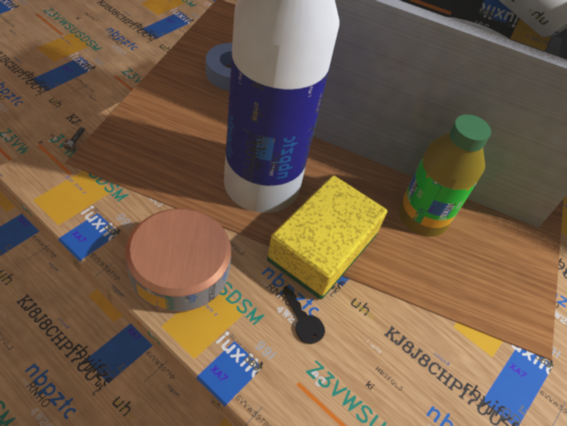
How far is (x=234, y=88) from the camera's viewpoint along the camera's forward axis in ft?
1.375

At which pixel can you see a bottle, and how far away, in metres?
(445, 177), 0.456 metres

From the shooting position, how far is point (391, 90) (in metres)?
0.500

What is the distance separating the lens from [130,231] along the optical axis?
48.1 centimetres

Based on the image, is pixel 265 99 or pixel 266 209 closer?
pixel 265 99

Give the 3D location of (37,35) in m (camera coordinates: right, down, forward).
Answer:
(-0.714, -0.513, 1.557)

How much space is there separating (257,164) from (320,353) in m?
0.165

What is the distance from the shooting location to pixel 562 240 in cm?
54.0

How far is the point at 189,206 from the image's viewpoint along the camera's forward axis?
0.504 metres

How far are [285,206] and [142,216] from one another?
0.134 m

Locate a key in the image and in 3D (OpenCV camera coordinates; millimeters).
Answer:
(305, 321), at (18, 90, 446)

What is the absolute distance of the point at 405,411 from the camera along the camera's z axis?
414 millimetres

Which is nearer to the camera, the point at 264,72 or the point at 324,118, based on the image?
the point at 264,72

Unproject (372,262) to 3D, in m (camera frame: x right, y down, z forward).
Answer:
(0.082, 0.045, 0.492)

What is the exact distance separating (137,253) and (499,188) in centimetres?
34.9

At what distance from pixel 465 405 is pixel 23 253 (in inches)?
38.86

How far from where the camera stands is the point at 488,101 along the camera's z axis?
0.468m

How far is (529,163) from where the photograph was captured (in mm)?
495

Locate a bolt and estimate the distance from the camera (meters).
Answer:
(73,140), 0.526 meters

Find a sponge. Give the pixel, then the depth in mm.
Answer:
[325,236], 454 mm

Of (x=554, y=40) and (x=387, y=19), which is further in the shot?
(x=554, y=40)
